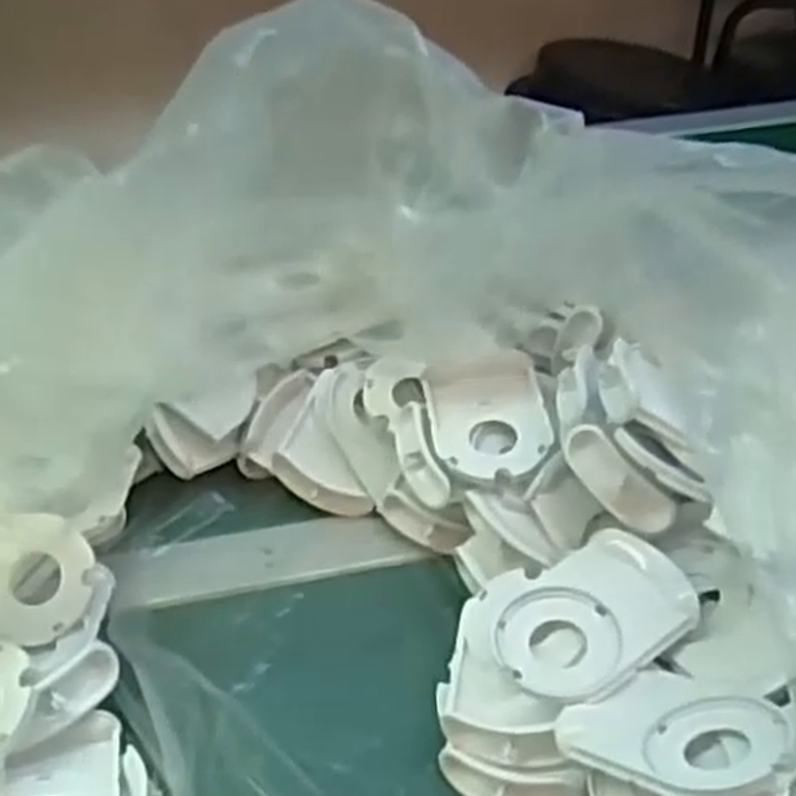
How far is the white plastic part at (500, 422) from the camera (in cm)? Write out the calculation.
Edge pixels: (489, 354), (489, 482)
Real size ~ 6.3 cm
Size in the image = 482 - 354 = 128 px
Focal length ~ 1060 px
Depth = focal length * real size / size in the image = 1060 * 6.3 / 128 = 52.2 cm
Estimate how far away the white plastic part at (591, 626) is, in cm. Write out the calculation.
Edge pixels: (493, 659), (685, 574)
Real size ~ 8.9 cm
Size in the image = sqrt((685 - 493)**2 + (659 - 574)**2) = 210 px
Depth = focal length * real size / size in the image = 1060 * 8.9 / 210 = 44.9 cm
